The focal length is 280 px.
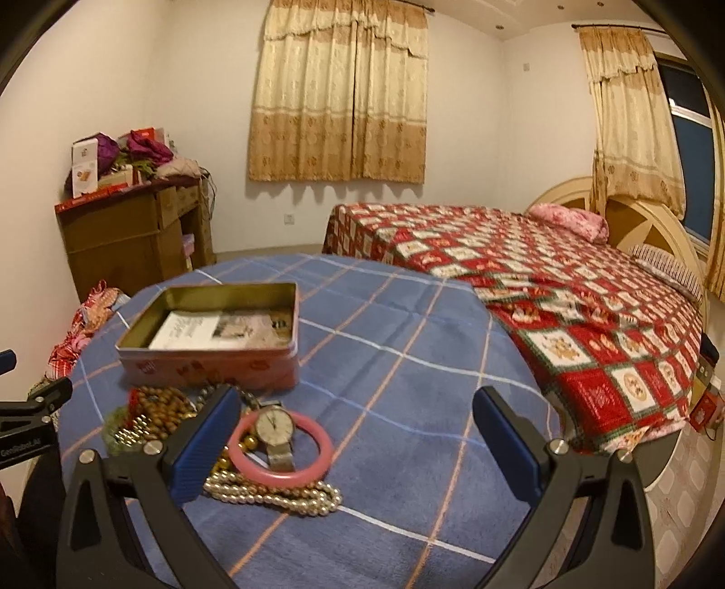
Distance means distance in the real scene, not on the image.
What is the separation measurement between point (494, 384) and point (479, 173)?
9.354ft

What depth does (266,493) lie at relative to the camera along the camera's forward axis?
0.489 ft

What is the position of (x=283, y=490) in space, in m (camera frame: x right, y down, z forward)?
(-0.048, 0.123, 0.155)

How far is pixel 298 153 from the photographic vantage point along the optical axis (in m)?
1.904

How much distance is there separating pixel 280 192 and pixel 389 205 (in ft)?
3.658

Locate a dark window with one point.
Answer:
(693, 154)

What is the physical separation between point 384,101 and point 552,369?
235.8 centimetres

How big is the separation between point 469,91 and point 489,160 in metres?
0.769

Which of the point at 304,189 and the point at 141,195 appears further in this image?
the point at 304,189

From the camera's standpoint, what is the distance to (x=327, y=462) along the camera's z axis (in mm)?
174

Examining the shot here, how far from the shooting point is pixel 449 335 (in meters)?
0.331

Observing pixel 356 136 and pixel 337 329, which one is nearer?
pixel 337 329

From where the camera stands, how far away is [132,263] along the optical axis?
0.932 metres

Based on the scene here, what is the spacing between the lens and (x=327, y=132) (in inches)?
73.25

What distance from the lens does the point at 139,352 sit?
0.681ft

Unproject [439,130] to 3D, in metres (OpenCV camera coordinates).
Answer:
(0.790, -1.654, 2.105)

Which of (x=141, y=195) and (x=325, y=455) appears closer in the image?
(x=325, y=455)

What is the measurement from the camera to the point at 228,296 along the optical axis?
0.355 meters
